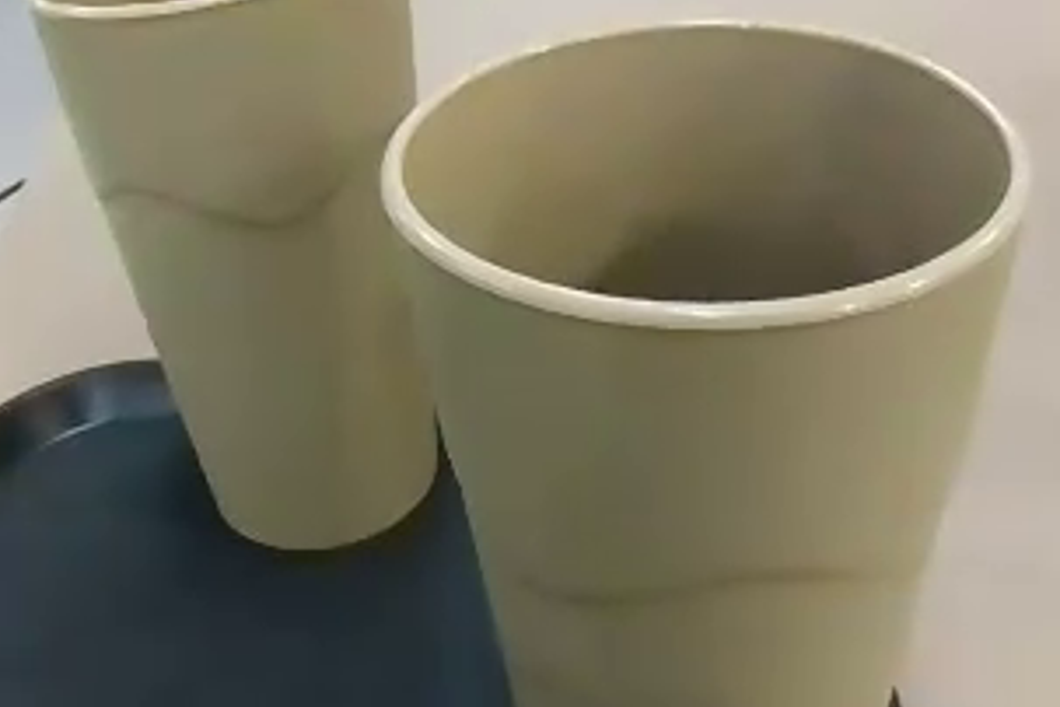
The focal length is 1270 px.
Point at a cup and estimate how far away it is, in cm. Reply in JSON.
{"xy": [715, 246], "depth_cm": 21.8}
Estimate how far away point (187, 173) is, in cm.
25.2
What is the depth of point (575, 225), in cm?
21.0
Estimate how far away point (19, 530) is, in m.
0.354
